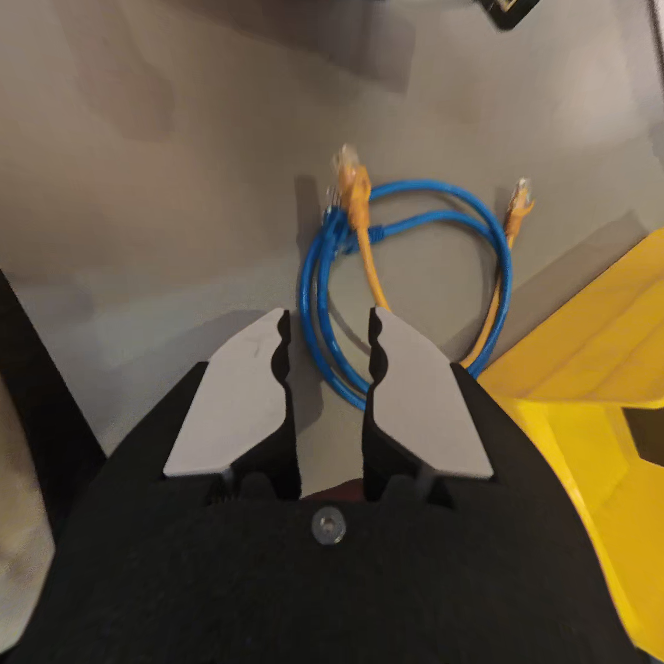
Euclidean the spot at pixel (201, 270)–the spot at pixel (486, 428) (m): 0.15
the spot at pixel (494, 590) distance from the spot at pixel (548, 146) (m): 0.32
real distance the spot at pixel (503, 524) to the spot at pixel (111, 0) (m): 0.26
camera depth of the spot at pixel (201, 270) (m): 0.15
